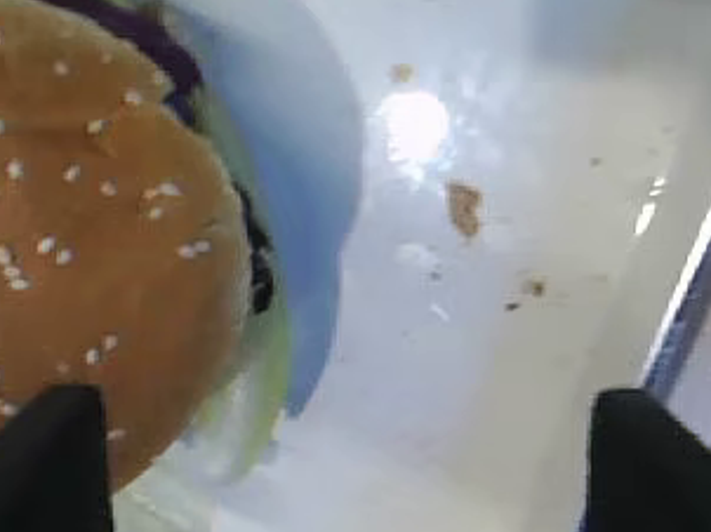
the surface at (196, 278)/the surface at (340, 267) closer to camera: the surface at (196, 278)
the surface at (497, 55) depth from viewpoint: 20.5 cm
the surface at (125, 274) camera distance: 18.4 cm
